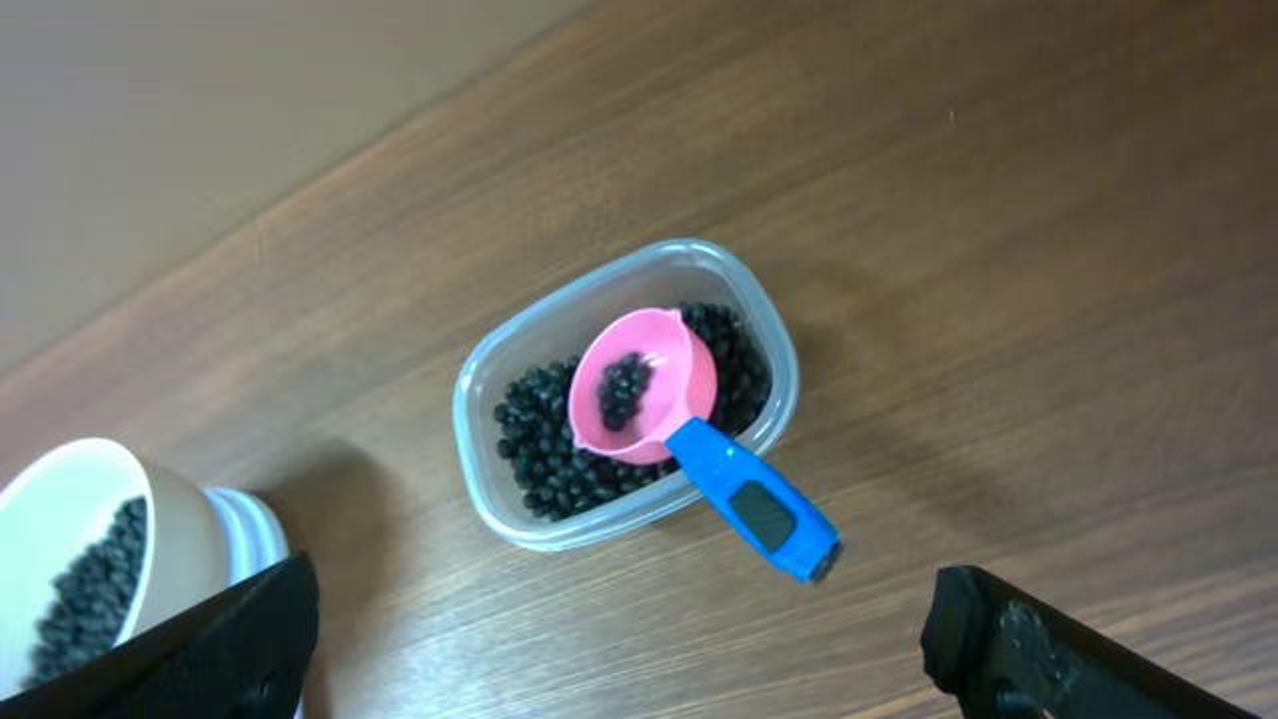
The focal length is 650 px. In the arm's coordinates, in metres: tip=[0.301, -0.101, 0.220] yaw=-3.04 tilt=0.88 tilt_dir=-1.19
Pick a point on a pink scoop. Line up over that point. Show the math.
Pink scoop: pixel (649, 332)
Spot straight below the gripper: (796, 624)
Offset right in the picture ≈ -0.055 m
Offset up in the picture ≈ 0.134 m
Picture right, in the arm's axes = (cos(yaw), sin(yaw)) = (cos(-3.04), sin(-3.04)) = (-0.995, -0.101)
Picture up, in the arm's axes = (-sin(yaw), cos(yaw)) = (0.101, -0.995)
Move = offset right × picture right + offset up × picture up = -0.055 × (-0.995, -0.101) + 0.134 × (0.101, -0.995) = (0.068, -0.128) m
Goal = tip + move = (0.301, -0.101) + (0.068, -0.128) = (0.369, -0.229) m
Distance to move = √(0.068² + (-0.128)²) = 0.145 m
Lined up before moving (within 0.02 m)? 0.145 ≥ 0.02, so no
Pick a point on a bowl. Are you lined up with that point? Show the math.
Bowl: pixel (681, 270)
Spot straight below the gripper: (796, 624)
Offset right in the picture ≈ -0.034 m
Offset up in the picture ≈ 0.159 m
Picture right, in the arm's axes = (cos(yaw), sin(yaw)) = (cos(-3.04), sin(-3.04)) = (-0.995, -0.101)
Picture up, in the arm's axes = (-sin(yaw), cos(yaw)) = (0.101, -0.995)
Move = offset right × picture right + offset up × picture up = -0.034 × (-0.995, -0.101) + 0.159 × (0.101, -0.995) = (0.050, -0.155) m
Goal = tip + move = (0.301, -0.101) + (0.050, -0.155) = (0.351, -0.256) m
Distance to move = √(0.050² + (-0.155)²) = 0.163 m
Lined up (within 0.02 m)? 0.163 ≥ 0.02, so no
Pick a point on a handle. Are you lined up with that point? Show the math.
Handle: pixel (769, 512)
Spot straight below the gripper: (796, 624)
Offset right in the picture ≈ 0.004 m
Offset up in the picture ≈ 0.035 m
Picture right, in the arm's axes = (cos(yaw), sin(yaw)) = (cos(-3.04), sin(-3.04)) = (-0.995, -0.101)
Picture up, in the arm's axes = (-sin(yaw), cos(yaw)) = (0.101, -0.995)
Move = offset right × picture right + offset up × picture up = 0.004 × (-0.995, -0.101) + 0.035 × (0.101, -0.995) = (0.000, -0.035) m
Goal = tip + move = (0.301, -0.101) + (0.000, -0.035) = (0.301, -0.136) m
Distance to move = √(0.000² + (-0.035)²) = 0.035 m
Lined up (within 0.02 m)? 0.035 ≥ 0.02, so no
